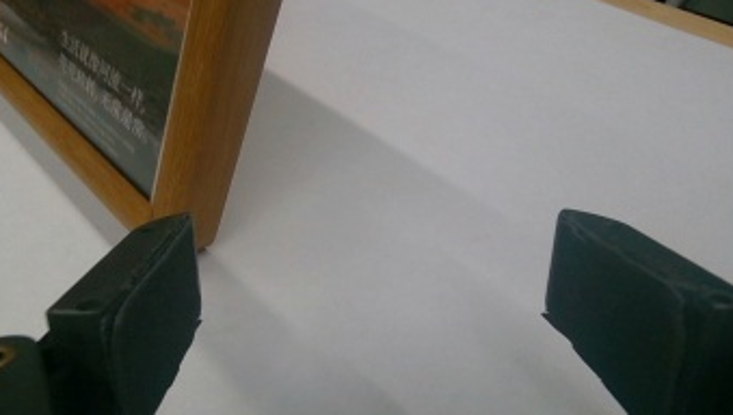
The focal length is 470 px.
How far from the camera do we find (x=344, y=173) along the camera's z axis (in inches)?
7.84

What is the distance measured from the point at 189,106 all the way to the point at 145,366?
80mm

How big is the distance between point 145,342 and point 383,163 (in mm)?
149

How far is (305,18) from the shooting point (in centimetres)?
29.0

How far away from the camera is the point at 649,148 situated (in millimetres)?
234

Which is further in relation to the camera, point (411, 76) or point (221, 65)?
point (411, 76)

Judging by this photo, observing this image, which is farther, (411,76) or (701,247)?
(411,76)

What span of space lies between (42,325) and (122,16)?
10.1cm

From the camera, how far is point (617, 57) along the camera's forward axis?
29.3 cm

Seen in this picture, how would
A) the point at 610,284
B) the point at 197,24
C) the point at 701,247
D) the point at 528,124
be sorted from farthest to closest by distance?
the point at 528,124
the point at 701,247
the point at 197,24
the point at 610,284

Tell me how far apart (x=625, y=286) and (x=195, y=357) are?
115 mm

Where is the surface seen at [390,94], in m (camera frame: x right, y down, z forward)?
(0.012, -0.058, 0.243)

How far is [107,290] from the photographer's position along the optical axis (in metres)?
0.065

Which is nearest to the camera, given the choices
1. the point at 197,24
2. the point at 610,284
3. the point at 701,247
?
the point at 610,284

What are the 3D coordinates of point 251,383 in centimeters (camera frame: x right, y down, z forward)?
(-3.4, 5.2, 13.5)

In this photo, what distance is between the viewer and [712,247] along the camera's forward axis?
193mm

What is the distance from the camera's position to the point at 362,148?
21.2 centimetres

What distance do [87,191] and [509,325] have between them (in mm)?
164

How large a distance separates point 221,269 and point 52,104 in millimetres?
98

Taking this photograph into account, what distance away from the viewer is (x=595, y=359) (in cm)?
8.5

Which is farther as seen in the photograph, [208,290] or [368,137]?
[368,137]

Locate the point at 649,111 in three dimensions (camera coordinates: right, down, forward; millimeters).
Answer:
(148, -51, 256)

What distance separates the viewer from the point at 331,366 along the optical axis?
0.142m
